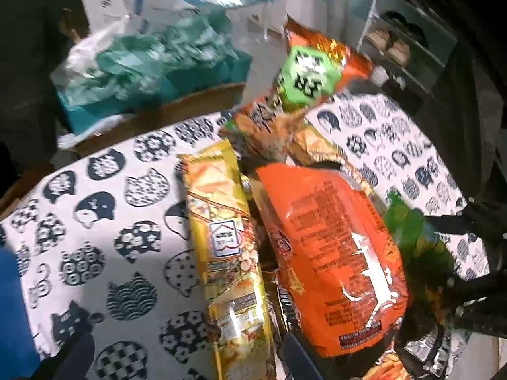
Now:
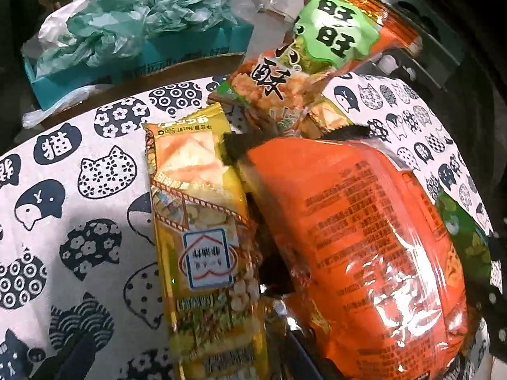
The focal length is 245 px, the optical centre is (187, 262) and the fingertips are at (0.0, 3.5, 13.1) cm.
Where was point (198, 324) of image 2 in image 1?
[220, 279]
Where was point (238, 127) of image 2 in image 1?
[241, 152]
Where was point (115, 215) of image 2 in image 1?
[155, 218]
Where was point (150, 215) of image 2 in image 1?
[181, 217]
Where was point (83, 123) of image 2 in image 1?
[125, 150]
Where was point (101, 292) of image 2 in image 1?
[147, 272]
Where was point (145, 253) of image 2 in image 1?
[179, 244]
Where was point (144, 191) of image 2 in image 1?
[176, 201]
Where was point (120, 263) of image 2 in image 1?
[160, 251]
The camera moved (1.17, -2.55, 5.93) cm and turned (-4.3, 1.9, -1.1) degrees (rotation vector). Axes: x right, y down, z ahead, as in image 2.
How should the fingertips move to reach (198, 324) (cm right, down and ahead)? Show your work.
Same point in image 1: (220, 279)
Lens distortion: small
Without the rotation = (220, 279) rotated by (4.3, -1.9, 1.1) degrees = (212, 261)
Shift in y = 261 − 324 = -63 px
Pixels from centre = 261 − 262 = -1 px
Depth = (focal length × move down − pixels from centre × move ahead) / shift = (245 × (-2.55) − (-1) × 5.93) / (-63) = (-624.75 − (-5.93)) / (-63) = -618.82 / (-63) = 9.8 cm
Right of the camera = (x − centre x) × depth / focal length = (198 − 187) × 9.8 / 245 = 0.4 cm
Down from the camera = (y − centre y) × depth / focal length = (324 − 262) × 9.8 / 245 = 2.5 cm
From the fingertips = (right, down, depth) − fingertips = (0.4, 2.5, 9.8) − (0.0, 3.5, 13.1) = (0.4, -1.0, -3.3) cm
Would closing now pinch that exact spot? maybe
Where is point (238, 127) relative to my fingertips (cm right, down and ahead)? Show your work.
Same point in image 1: (241, 152)
Lens distortion: too large to triangulate
Estimated depth ≈ 16.6 cm
Right of the camera ≈ 4.0 cm
Down from the camera ≈ -10.5 cm
From the fingertips = (right, down, depth) − fingertips = (4.0, -10.5, 16.6) − (0.0, 3.5, 13.1) = (4.0, -14.0, 3.5) cm
Would closing now pinch that exact spot? no
